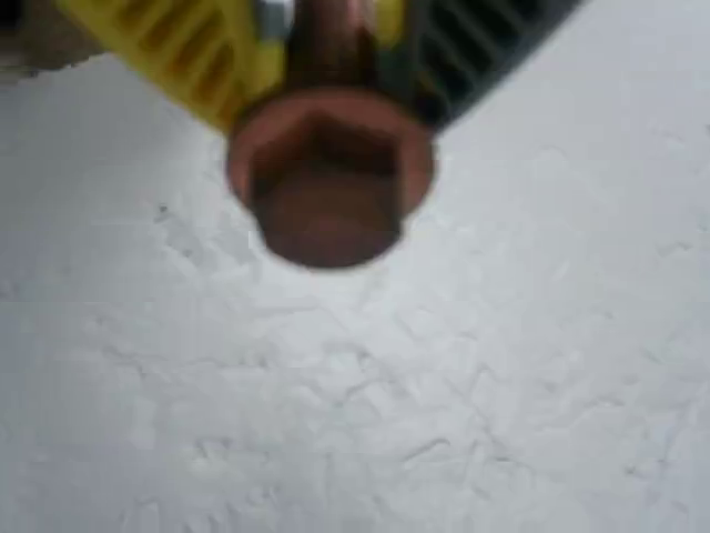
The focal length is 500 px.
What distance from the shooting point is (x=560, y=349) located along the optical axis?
0.239 m

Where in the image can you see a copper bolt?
(331,183)

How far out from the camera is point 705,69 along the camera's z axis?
0.205m

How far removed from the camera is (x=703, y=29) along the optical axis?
0.659 feet

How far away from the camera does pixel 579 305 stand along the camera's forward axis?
9.18 inches

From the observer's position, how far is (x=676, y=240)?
0.223m

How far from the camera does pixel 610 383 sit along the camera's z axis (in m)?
0.239

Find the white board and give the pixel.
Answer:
(445, 422)
